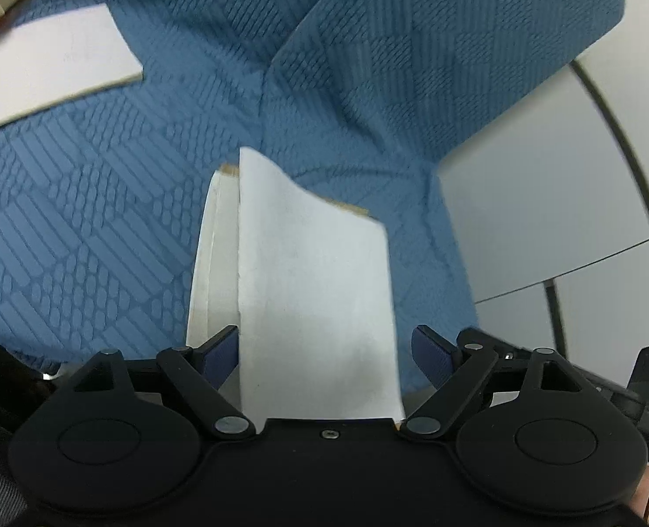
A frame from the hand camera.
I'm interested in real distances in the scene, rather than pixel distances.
<question>How far are the point at (419, 70) and the point at (340, 426) from each other? Reply in plain English.</question>
<answer>The distance is about 476 mm.</answer>
<question>Work out how far the point at (73, 206) is from the point at (471, 20). Reply in plain English.</question>
<answer>About 498 mm apart.</answer>
<question>distance from camera to the point at (471, 20)? Reply in plain English.</question>
<answer>It's 310 mm away.</answer>
<question>What depth would a depth sensor at the camera report for the point at (101, 178)? Reply in plain English.</question>
<answer>That's 222 mm.</answer>
